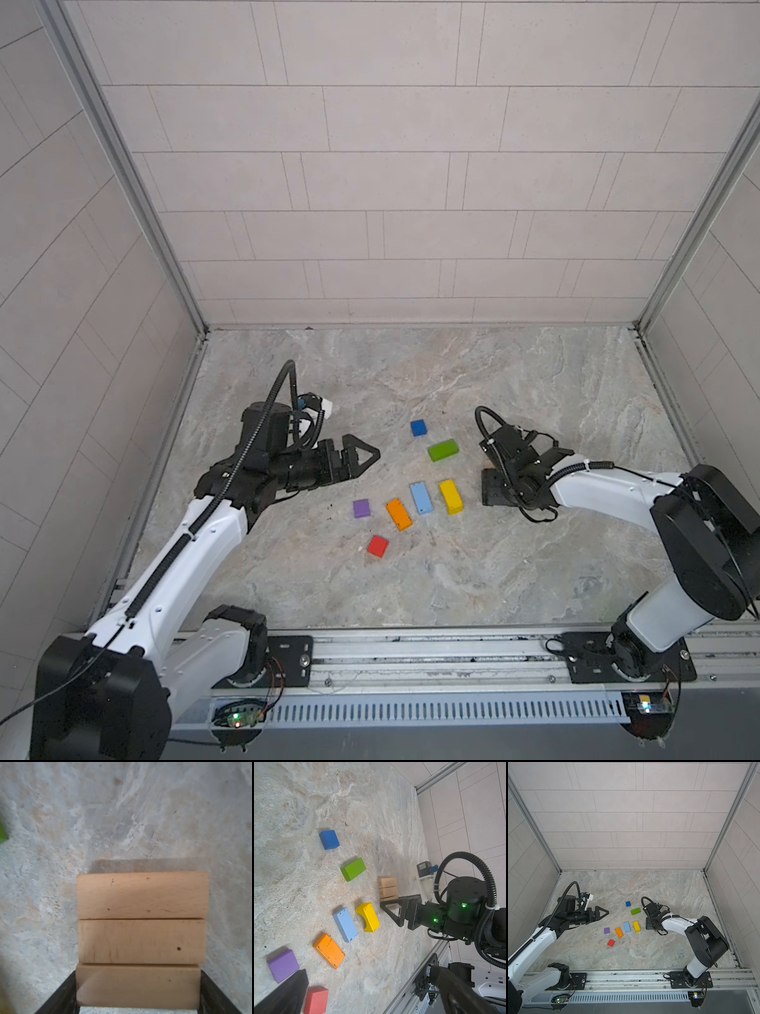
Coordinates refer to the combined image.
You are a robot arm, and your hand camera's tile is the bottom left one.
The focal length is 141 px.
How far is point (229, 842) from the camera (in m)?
0.09
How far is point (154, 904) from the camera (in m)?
0.08
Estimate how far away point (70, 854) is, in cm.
9.5
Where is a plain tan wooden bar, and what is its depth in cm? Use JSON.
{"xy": [138, 984], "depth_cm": 8.1}
